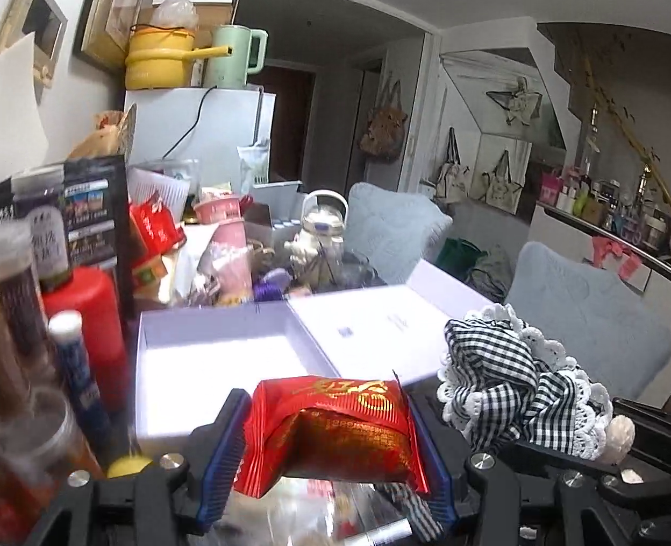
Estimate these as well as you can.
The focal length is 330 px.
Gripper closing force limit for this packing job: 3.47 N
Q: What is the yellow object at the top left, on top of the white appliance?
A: A yellow pot with a handle
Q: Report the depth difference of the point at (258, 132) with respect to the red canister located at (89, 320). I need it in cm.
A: 78.4
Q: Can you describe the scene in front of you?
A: I'm at a cluttered table in a home, holding a shiny packaged item in front of an open box. Jars, bottles and packages crowd the left side, and a black-and-white checked cloth item with lacy trim lies on the right. Behind the table are chairs, hanging bags and a counter covered with bottles.
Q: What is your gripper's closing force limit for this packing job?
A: 3.47 N
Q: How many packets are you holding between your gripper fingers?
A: You can see one packet held between my gripper fingers.
